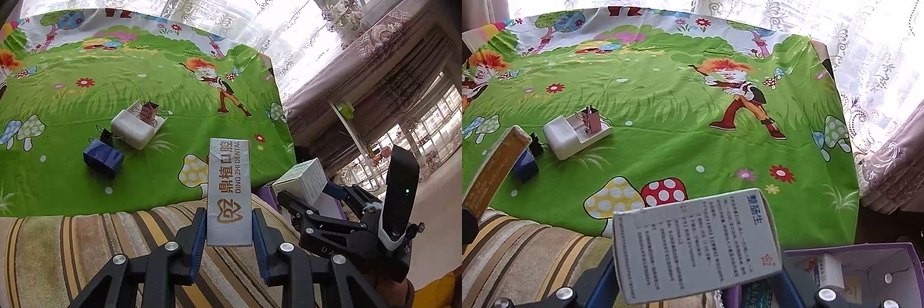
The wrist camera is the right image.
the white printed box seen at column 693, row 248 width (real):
3.9 cm.
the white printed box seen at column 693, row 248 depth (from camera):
9.3 cm.
